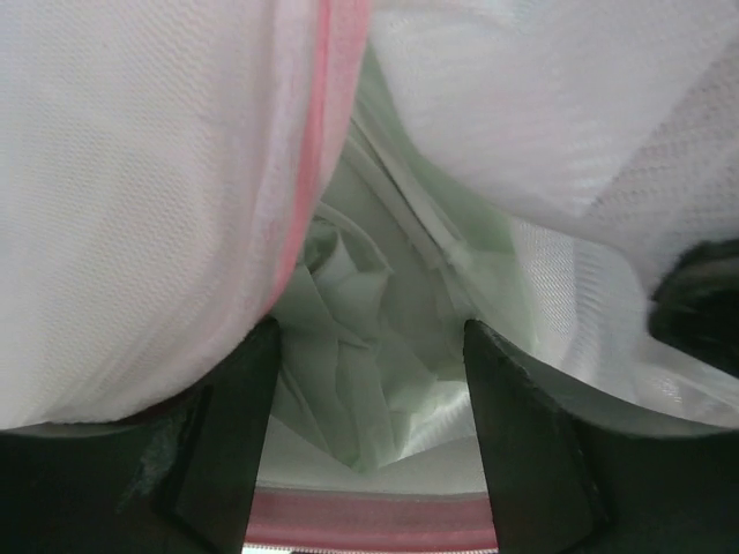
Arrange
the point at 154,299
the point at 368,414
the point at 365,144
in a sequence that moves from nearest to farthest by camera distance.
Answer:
the point at 154,299
the point at 365,144
the point at 368,414

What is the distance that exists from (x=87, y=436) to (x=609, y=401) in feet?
0.278

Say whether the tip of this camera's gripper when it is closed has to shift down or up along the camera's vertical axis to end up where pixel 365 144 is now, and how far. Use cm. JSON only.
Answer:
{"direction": "up", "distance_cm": 5.4}

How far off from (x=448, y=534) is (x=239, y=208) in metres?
0.125

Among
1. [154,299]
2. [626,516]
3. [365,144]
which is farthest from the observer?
[365,144]

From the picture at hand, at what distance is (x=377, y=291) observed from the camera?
0.441 ft

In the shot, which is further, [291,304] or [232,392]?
[291,304]

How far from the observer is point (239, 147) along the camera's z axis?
3.55 inches

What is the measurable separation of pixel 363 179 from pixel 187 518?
89mm

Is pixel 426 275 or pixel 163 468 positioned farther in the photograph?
pixel 426 275

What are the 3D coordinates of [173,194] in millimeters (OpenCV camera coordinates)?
(-41, -18, 92)

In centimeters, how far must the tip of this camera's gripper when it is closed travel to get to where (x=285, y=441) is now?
4.6

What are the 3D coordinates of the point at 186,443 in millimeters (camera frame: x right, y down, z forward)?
(-33, 29, 79)

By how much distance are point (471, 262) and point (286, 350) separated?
0.064 metres

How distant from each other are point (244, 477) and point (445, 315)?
73mm

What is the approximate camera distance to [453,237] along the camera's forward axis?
0.129 metres

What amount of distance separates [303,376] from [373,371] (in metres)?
0.023

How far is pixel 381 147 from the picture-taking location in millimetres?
119

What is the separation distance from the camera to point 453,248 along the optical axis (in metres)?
0.128

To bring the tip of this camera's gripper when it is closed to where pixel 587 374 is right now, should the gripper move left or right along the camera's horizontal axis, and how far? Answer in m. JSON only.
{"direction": "right", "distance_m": 0.068}

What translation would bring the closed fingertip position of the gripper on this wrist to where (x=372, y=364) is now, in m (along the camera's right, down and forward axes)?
(0.002, 0.008, -0.008)

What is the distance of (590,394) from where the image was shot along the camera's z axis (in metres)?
0.088

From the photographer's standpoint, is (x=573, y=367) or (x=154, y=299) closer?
(x=154, y=299)

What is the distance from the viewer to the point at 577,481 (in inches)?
2.63

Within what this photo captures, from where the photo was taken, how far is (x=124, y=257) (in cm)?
9.4

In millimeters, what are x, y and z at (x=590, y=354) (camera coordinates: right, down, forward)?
(66, 23, 137)

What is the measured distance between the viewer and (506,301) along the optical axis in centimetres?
13.8
